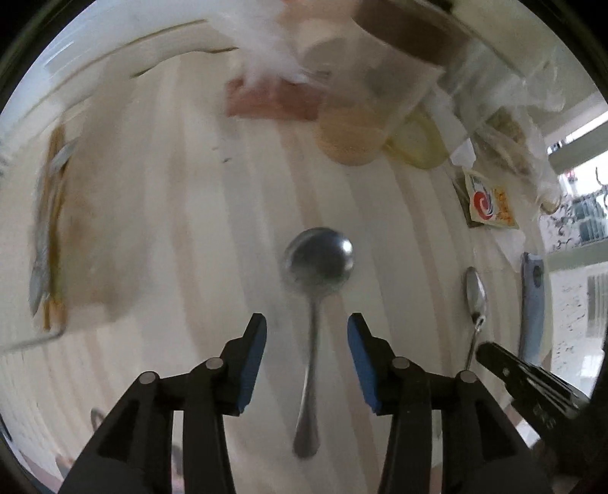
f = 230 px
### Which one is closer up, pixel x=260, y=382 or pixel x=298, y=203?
pixel x=260, y=382

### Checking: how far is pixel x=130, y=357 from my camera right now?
11.3 centimetres

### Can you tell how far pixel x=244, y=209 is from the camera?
14.3 centimetres

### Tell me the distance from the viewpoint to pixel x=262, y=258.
14.0 centimetres

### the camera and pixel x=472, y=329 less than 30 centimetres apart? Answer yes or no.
yes

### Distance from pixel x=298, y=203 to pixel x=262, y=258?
4.3 centimetres

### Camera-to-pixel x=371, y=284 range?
15.0 centimetres

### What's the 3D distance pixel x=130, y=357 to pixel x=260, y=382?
9.2 centimetres

